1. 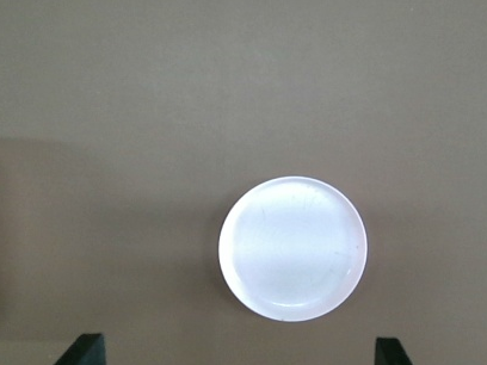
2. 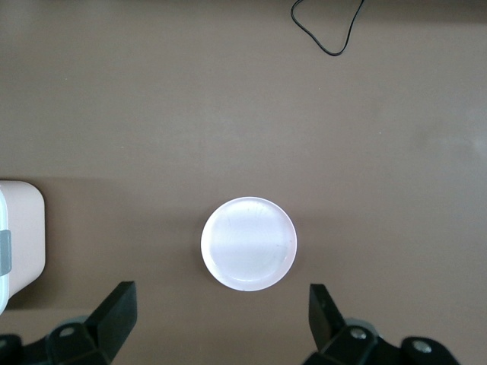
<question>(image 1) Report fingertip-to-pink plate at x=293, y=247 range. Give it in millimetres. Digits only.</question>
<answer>431</answer>
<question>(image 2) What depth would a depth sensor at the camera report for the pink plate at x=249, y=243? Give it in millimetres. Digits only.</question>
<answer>584</answer>
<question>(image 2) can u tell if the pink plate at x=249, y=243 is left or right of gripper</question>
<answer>right</answer>
